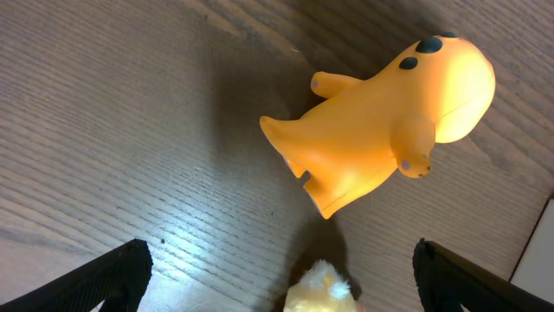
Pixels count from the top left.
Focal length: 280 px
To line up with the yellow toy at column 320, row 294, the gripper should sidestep right.
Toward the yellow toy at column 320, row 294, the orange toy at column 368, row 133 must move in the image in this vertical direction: down.
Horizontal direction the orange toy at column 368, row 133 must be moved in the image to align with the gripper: left.
